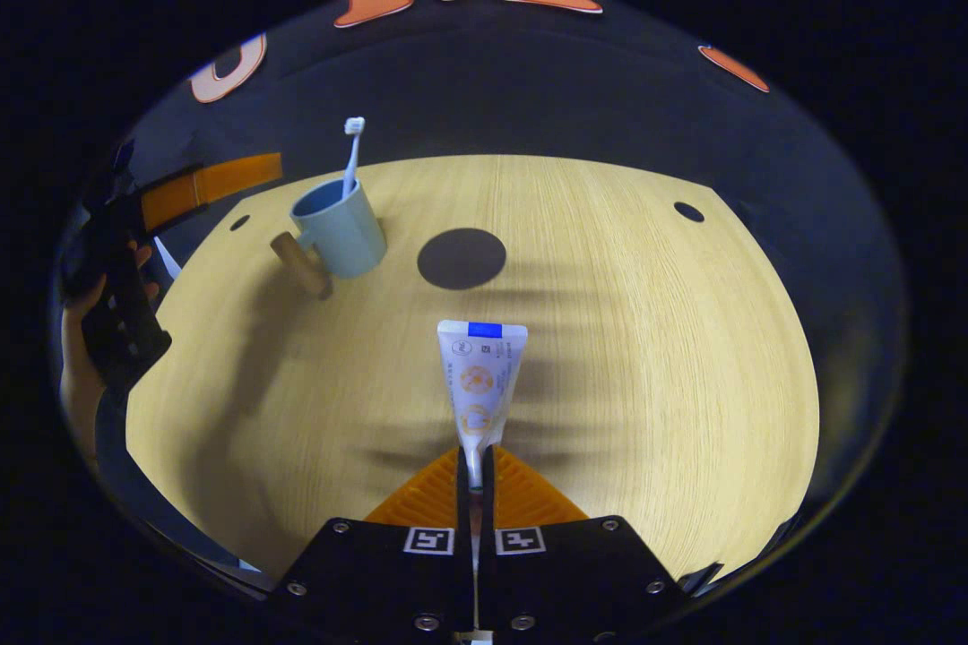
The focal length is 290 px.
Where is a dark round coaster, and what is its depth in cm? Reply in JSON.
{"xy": [462, 258], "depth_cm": 30.5}
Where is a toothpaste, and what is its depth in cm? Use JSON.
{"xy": [479, 381], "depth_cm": 14.0}
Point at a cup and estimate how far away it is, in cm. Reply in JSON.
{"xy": [341, 228], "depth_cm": 24.8}
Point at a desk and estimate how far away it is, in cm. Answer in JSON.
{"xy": [657, 358], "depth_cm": 21.9}
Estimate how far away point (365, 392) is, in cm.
23.4
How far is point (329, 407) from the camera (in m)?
0.229
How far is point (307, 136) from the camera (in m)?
0.360
